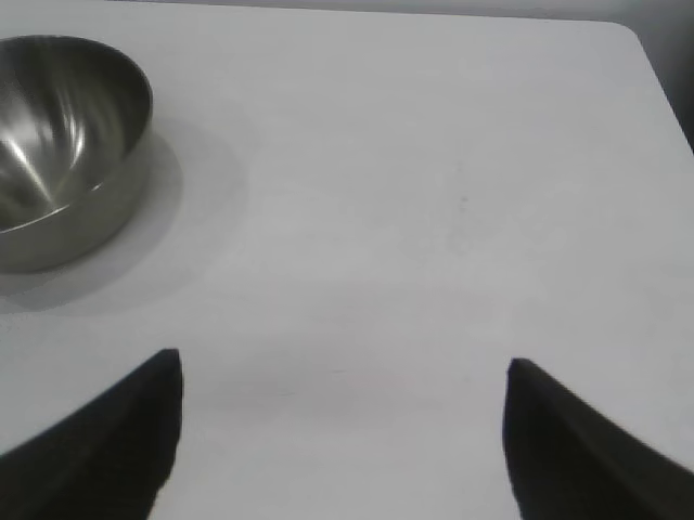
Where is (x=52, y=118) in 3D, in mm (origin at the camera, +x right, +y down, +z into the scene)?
(-246, -107, 463)

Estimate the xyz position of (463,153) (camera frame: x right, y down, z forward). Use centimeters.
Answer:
(9.6, -8.1, 47.5)

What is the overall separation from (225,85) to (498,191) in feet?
0.906

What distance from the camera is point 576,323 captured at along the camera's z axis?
373 millimetres

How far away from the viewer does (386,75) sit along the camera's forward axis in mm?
543

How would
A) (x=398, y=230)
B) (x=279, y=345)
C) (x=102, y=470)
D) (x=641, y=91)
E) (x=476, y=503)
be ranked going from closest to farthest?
(x=102, y=470), (x=476, y=503), (x=279, y=345), (x=398, y=230), (x=641, y=91)

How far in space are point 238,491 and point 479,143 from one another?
1.093 feet

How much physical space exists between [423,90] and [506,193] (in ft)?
0.476

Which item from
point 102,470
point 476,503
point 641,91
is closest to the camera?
point 102,470

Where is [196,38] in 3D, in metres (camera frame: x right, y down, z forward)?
(-0.159, -0.218, 0.581)

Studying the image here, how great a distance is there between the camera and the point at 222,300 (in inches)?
15.11

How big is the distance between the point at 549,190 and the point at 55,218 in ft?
1.166

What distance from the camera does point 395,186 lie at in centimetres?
45.1

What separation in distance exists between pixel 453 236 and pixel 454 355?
10.0cm

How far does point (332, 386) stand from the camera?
13.59 inches

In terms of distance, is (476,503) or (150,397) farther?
(476,503)

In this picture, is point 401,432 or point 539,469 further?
point 401,432

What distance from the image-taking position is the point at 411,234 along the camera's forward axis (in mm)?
420

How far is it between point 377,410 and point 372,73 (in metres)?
0.341

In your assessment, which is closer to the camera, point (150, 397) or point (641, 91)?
point (150, 397)

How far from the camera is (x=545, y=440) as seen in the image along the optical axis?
94 millimetres

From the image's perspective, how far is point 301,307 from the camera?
0.381m

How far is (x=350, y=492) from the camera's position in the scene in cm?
30.7
